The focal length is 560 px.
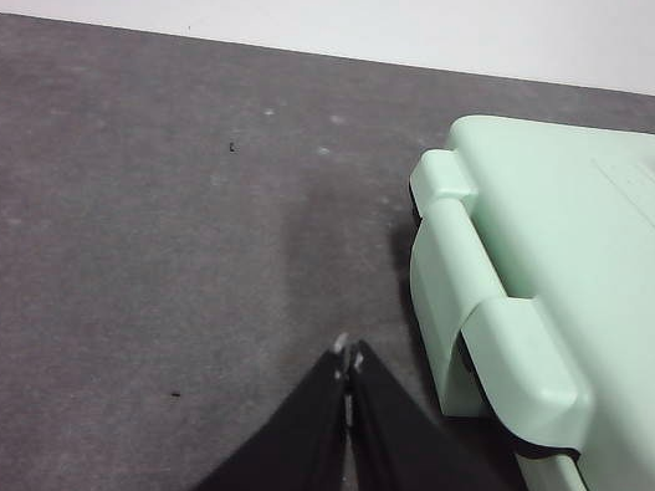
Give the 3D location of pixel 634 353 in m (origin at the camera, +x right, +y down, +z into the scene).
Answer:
(0.101, 0.035, 0.184)

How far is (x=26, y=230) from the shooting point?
0.330m

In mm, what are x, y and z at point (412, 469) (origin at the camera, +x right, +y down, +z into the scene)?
(11, 29, 75)

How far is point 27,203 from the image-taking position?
1.154ft

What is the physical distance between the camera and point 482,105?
0.618 meters

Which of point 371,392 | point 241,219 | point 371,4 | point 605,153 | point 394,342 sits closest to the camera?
point 371,392

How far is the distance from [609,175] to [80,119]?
0.382 metres

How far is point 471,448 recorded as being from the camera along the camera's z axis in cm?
24.9

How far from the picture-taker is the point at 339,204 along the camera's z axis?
401mm

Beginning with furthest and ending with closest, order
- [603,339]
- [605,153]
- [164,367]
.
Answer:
1. [605,153]
2. [164,367]
3. [603,339]

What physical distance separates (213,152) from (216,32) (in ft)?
0.934

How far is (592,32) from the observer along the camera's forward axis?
691 millimetres

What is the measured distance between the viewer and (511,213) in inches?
10.01

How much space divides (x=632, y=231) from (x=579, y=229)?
2.4 cm

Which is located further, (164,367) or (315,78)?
(315,78)

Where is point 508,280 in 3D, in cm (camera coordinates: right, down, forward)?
(7.6, 1.5, 23.3)

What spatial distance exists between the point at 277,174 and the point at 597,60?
518mm

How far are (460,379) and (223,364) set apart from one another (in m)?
0.109

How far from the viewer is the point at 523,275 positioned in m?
0.226

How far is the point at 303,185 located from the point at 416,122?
18.7 cm

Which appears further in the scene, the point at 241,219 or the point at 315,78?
the point at 315,78

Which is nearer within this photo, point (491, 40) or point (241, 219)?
point (241, 219)

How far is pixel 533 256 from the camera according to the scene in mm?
229
